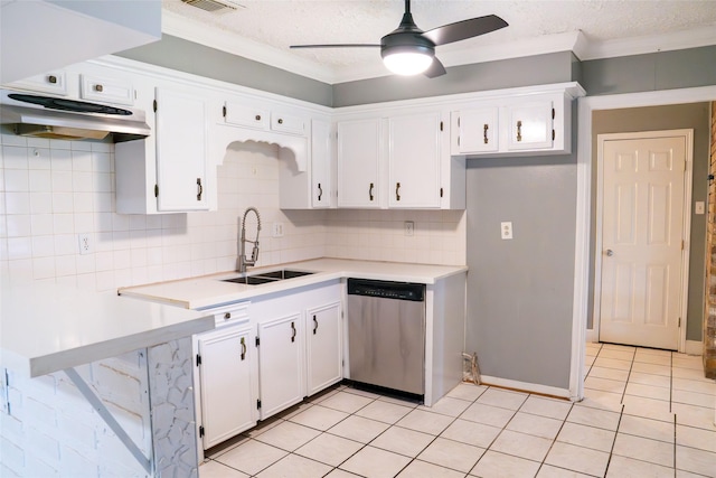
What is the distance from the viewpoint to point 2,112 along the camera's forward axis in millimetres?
2158

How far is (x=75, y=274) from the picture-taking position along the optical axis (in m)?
2.82

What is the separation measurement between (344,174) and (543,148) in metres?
1.56

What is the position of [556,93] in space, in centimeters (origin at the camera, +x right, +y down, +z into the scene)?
(132, -97, 345)

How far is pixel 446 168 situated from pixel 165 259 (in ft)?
6.78

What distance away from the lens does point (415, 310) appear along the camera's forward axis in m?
3.62

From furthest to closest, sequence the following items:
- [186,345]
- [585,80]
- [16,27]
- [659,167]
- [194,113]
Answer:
[659,167] → [585,80] → [194,113] → [186,345] → [16,27]

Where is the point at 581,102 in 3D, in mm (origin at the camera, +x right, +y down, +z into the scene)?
(1591, -973, 3689)

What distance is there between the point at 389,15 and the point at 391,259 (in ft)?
6.79

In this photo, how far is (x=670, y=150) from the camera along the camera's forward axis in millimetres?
4879

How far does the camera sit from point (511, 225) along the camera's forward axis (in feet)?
12.9

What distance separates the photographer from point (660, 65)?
136 inches

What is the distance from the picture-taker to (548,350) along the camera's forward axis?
12.6ft

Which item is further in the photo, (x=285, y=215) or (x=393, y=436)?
(x=285, y=215)

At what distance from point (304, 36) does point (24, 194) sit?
74.8 inches

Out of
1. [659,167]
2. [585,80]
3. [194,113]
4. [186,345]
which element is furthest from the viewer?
[659,167]

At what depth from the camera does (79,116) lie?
2.36m

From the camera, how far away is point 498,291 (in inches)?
158

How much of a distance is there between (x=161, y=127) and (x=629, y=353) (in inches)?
180

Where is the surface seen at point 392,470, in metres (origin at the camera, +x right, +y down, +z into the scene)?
(0.18, 1.25, 2.79)

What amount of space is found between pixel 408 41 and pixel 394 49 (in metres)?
0.08

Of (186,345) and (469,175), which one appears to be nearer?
(186,345)

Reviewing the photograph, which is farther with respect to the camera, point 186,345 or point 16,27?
point 186,345
